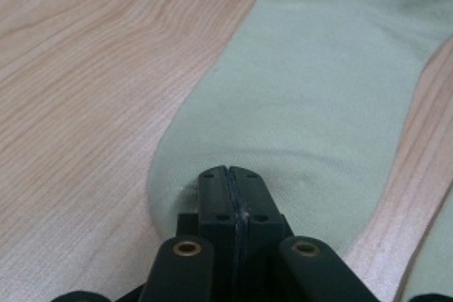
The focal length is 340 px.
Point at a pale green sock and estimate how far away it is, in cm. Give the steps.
Position in the image: (291, 113)
Opposite edges: (211, 69), (393, 154)
Apparent size = √((393 − 211)² + (154 − 69)²) = 201 px
Actual size ≈ 7.8 cm
Depth = focal length × actual size / apparent size = 340 × 7.8 / 201 = 13.2 cm
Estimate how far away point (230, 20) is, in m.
0.15
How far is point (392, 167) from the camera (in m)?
0.12
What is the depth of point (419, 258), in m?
0.11
